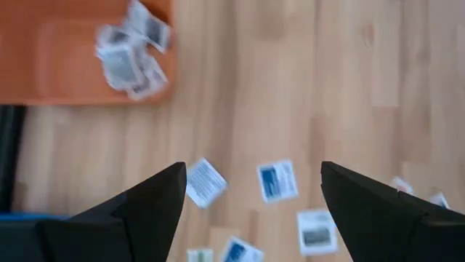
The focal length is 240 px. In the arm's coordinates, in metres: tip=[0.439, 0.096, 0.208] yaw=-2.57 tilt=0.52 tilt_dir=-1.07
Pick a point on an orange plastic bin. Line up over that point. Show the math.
Orange plastic bin: at (51, 66)
Spot straight below the gripper: (235, 174)
Gap right in the picture ~ -0.245 m
Gap up in the picture ~ 0.140 m
Picture right, in the arm's axes = (cos(yaw), sin(yaw)) = (cos(-2.57), sin(-2.57)) = (-0.841, -0.541)
Picture up, in the arm's axes = (-sin(yaw), cos(yaw)) = (0.541, -0.841)
Move = gap right * picture right + gap up * picture up = -0.245 * (-0.841, -0.541) + 0.140 * (0.541, -0.841) = (0.282, 0.015) m
New position = tip + move = (0.439, 0.096) + (0.282, 0.015) = (0.721, 0.111) m
Length of the move = sqrt(0.282**2 + 0.015**2) = 0.282 m
Lined up before moving (within 0.02 m)? 0.282 >= 0.02, so no
